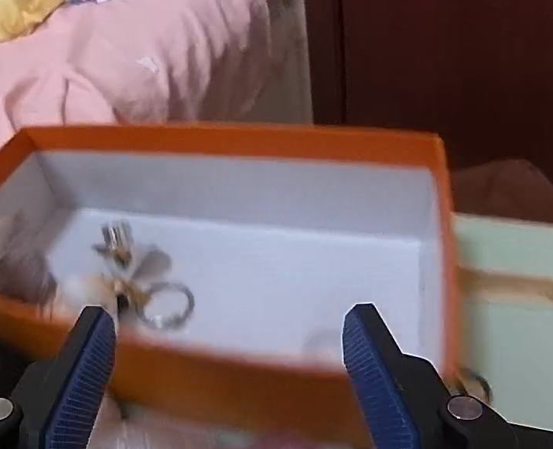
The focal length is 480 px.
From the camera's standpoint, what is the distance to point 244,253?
259mm

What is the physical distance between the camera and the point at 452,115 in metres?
0.897

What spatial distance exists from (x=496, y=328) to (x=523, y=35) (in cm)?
72.0

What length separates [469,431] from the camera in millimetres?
70

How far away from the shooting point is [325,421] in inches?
6.13

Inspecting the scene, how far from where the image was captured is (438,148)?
20.4cm

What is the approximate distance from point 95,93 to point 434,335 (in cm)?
46.5

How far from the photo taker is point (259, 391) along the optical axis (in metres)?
0.147

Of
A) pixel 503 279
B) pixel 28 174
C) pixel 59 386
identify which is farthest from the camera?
pixel 28 174

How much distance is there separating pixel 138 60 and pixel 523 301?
0.522 m

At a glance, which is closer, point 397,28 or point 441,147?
point 441,147

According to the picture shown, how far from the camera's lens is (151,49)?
0.583 meters

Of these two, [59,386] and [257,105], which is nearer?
[59,386]

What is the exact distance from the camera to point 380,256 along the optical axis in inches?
9.83

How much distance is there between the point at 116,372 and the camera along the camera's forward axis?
16.5cm

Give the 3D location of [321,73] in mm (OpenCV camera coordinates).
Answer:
(97, -311, 952)

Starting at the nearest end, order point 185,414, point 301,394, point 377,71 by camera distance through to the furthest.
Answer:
point 301,394 < point 185,414 < point 377,71

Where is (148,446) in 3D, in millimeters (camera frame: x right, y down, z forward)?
(-43, 79, 151)

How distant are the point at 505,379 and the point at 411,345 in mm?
48

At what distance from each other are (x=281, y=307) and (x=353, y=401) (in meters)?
0.095

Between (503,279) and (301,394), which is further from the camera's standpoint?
(503,279)

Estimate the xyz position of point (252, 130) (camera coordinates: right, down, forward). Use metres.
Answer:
(-0.011, -0.046, 0.231)

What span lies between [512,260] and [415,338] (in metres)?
0.078
